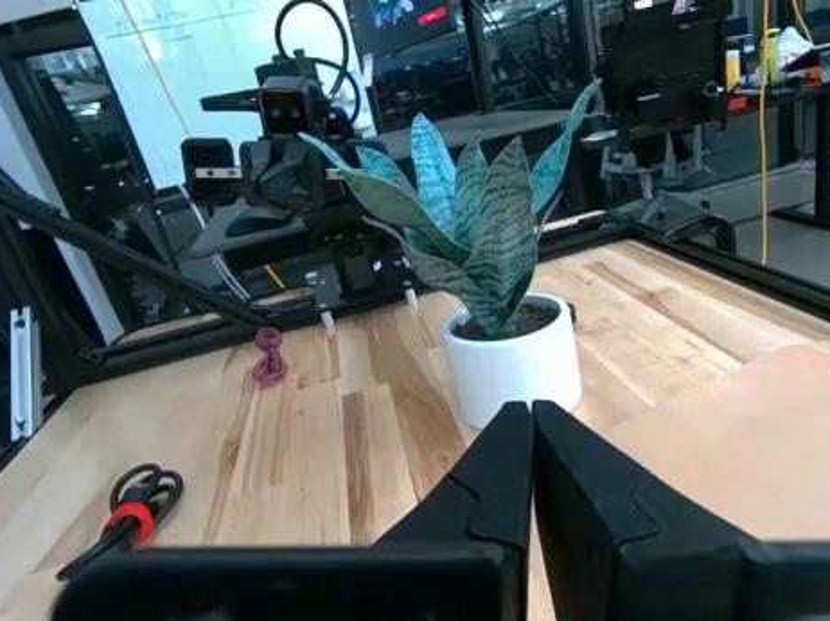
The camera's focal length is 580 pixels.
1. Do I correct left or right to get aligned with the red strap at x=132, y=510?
Left.
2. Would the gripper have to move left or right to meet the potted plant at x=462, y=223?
Left.
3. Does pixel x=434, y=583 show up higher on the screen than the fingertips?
No.
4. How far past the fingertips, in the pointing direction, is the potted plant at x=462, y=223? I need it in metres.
Approx. 0.29m.
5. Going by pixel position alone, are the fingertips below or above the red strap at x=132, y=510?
Above.
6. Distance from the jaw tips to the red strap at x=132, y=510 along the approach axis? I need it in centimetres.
Approx. 22cm.
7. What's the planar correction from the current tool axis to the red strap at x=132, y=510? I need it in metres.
Left by 0.24m, down by 0.19m.
